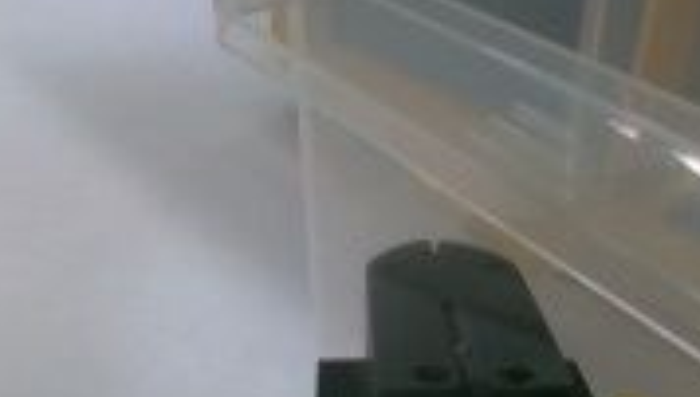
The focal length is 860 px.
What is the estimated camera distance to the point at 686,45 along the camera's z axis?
176mm

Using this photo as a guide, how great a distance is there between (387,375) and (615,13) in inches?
4.69

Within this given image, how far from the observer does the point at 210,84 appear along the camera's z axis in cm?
31.4

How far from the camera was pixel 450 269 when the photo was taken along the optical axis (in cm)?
9.9

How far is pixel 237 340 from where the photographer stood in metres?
0.20

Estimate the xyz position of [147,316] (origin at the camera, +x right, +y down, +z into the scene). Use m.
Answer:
(-0.049, 0.029, 0.206)

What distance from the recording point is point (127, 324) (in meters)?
0.20

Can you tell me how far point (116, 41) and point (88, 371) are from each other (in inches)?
7.44

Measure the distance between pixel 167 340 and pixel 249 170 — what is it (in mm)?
77

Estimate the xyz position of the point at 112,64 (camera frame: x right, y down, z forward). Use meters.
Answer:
(-0.089, -0.050, 0.327)

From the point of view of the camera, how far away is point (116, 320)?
20.5 centimetres

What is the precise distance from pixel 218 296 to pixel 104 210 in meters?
0.05

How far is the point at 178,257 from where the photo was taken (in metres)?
0.23

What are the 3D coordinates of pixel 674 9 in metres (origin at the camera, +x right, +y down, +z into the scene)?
(0.065, -0.037, 0.173)

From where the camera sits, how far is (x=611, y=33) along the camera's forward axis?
0.18 m

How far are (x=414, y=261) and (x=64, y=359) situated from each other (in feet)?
0.39

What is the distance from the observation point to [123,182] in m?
0.26
